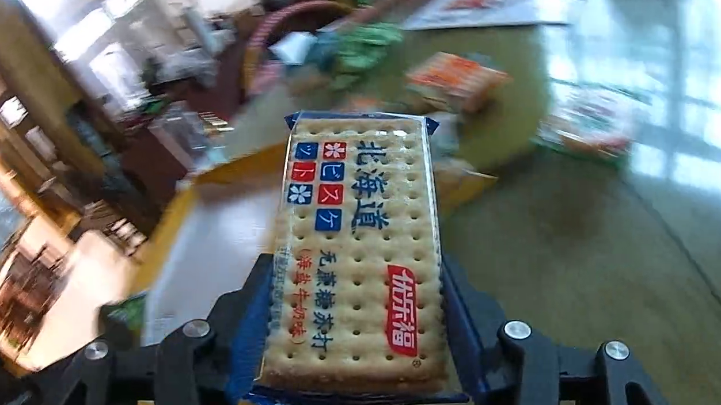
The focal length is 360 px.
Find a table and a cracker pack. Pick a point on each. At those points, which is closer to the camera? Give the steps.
Table: at (617, 254), depth ≈ 19.8 cm
Cracker pack: at (357, 243), depth ≈ 11.3 cm
Depths: 11.3 < 19.8
Answer: cracker pack
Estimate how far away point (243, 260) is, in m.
0.35
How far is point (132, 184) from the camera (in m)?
1.33
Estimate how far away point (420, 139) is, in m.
0.14
